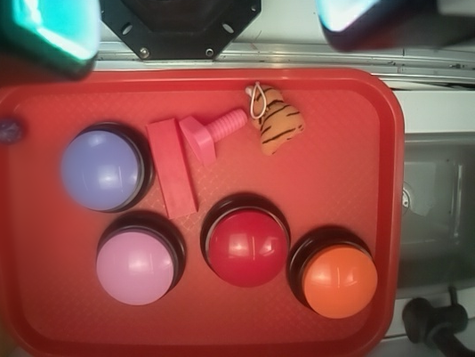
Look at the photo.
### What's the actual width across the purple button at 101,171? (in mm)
76

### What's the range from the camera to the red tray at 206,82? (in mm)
284

